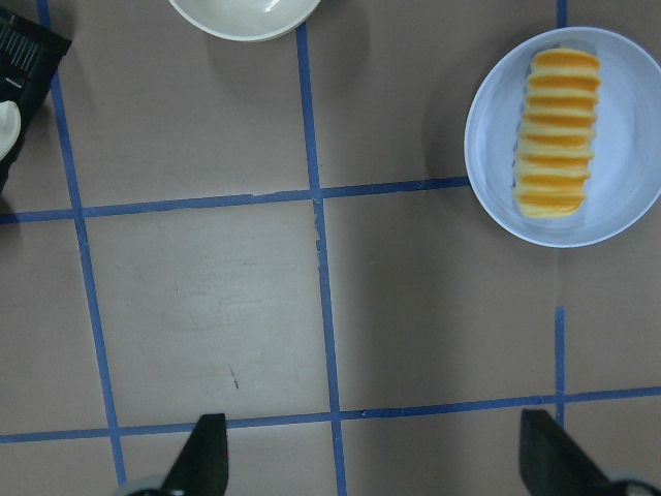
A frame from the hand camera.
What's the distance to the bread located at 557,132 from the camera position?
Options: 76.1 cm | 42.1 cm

42.1 cm

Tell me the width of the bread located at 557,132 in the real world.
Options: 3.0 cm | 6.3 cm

6.3 cm

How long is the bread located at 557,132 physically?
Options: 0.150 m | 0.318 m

0.150 m

